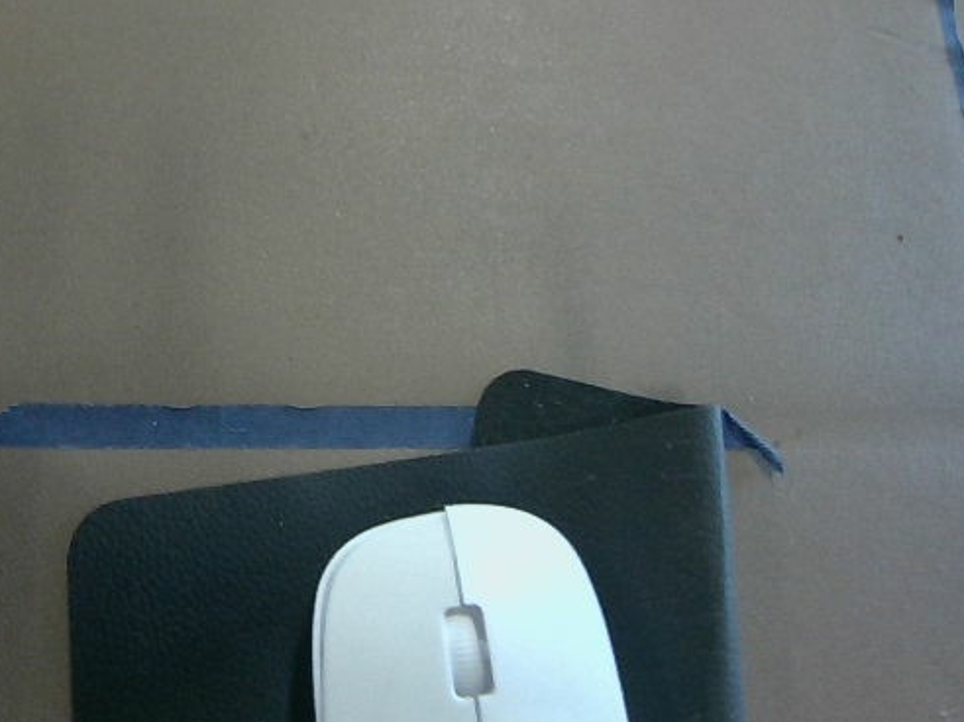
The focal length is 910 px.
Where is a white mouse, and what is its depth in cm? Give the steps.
Location: (458, 624)
Edges: (315, 618), (603, 618)
Apparent size = 603 - 315 = 288 px
True size ≈ 5.6 cm
Distance from the camera = focal length × true size / apparent size = 910 × 5.6 / 288 = 17.7 cm
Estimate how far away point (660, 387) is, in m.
0.224
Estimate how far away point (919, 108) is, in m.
0.264
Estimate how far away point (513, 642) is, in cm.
17.2
